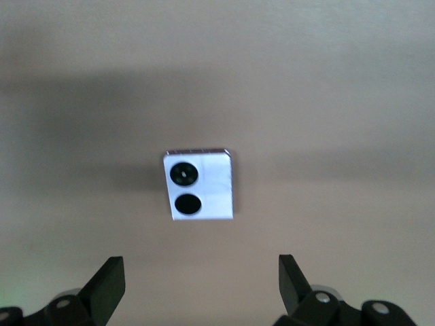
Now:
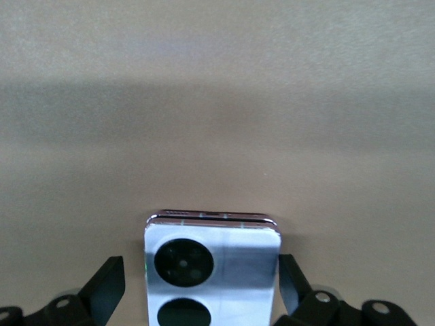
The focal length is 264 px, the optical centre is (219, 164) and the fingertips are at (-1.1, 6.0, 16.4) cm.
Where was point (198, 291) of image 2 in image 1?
[192, 189]
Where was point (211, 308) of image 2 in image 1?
[200, 198]
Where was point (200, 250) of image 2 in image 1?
[191, 167]
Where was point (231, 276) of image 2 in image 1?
[208, 180]
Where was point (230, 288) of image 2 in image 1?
[209, 186]
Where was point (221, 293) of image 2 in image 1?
[204, 189]
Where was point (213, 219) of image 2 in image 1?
[196, 152]
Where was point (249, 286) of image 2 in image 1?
[218, 185]
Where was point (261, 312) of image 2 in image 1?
[226, 199]
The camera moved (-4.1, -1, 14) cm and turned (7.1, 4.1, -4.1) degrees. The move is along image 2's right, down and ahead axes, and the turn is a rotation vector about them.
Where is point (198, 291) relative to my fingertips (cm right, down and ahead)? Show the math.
Same point in image 1: (192, 189)
Lens distortion: small
Without the rotation = (192, 189) rotated by (-7.1, -4.1, 4.1) degrees = (169, 220)
Disparity in y = 220 - 291 = -71 px
Pixels from centre = 220 - 164 = 56 px
Depth = (focal length × move down - pixels from centre × move ahead) / disparity = (264 × (-1) - 56 × 14) / (-71) = (-264 - 784) / (-71) = -1048 / (-71) = 14.8 cm
Right of the camera = (x - centre x) × depth / focal length = (198 - 219) × 14.8 / 264 = -1.2 cm
Down from the camera = (y - centre y) × depth / focal length = (291 - 164) × 14.8 / 264 = 7.1 cm
Offset = (right, down, depth) - fingertips = (-1.2, 7.1, 14.8) - (-1.1, 6.0, 16.4) = (-0.1, 1.1, -1.6) cm
Would the fingertips close on that exact spot? maybe
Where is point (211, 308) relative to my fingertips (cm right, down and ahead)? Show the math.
Same point in image 1: (200, 198)
Lens distortion: small
Without the rotation = (200, 198) rotated by (-7.1, -4.1, 4.1) degrees = (177, 230)
Disparity in y = 230 - 308 = -78 px
Pixels from centre = 230 - 164 = 66 px
Depth = (focal length × move down - pixels from centre × move ahead) / disparity = (264 × (-1) - 66 × 14) / (-78) = (-264 - 924) / (-78) = -1188 / (-78) = 15.2 cm
Right of the camera ≈ -0.5 cm
Down from the camera ≈ 8.4 cm
Offset = (right, down, depth) - fingertips = (-0.5, 8.4, 15.2) - (-1.1, 6.0, 16.4) = (0.6, 2.4, -1.2) cm
Would the fingertips close on that exact spot? no
